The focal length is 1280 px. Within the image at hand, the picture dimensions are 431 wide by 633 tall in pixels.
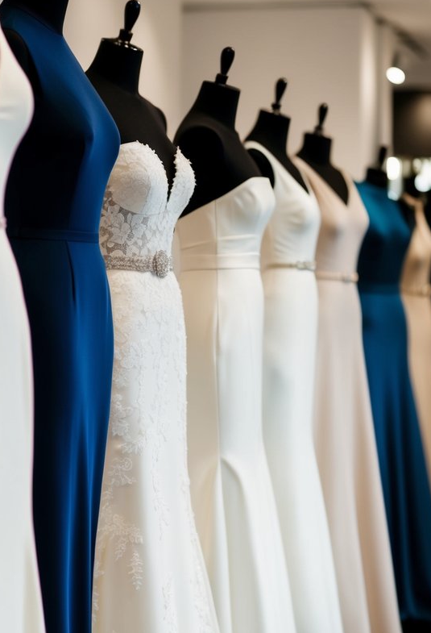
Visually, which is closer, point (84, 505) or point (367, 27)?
point (84, 505)

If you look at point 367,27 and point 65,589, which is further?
point 367,27

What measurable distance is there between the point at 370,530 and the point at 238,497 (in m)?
1.28

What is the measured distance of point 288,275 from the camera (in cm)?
394

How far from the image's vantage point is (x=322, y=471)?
437 cm

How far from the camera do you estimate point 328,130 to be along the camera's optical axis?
667 cm

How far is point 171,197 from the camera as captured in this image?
296cm

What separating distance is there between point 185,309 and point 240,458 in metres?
0.43

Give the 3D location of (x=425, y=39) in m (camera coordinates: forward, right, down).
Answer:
(7.76, 1.27, -1.67)

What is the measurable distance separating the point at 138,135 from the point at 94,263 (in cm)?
46

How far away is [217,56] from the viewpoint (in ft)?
21.8

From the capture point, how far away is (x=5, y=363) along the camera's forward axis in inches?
83.9

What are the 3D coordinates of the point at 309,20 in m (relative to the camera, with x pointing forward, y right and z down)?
(6.65, 0.49, -1.53)

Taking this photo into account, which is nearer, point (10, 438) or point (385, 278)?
point (10, 438)

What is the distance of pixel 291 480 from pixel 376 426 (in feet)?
3.72

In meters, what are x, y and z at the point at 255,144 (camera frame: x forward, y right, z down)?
(3.96, 0.12, -0.53)

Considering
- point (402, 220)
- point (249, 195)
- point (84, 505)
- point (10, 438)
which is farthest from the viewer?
point (402, 220)

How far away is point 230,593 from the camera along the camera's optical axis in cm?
342

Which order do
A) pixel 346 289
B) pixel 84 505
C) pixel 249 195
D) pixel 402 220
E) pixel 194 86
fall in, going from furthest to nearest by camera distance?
pixel 194 86
pixel 402 220
pixel 346 289
pixel 249 195
pixel 84 505

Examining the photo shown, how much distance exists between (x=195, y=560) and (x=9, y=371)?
1.05m

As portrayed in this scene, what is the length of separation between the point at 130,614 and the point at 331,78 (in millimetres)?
4372

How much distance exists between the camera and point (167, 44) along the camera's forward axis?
5936 mm

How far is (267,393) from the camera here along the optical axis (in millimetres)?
3828
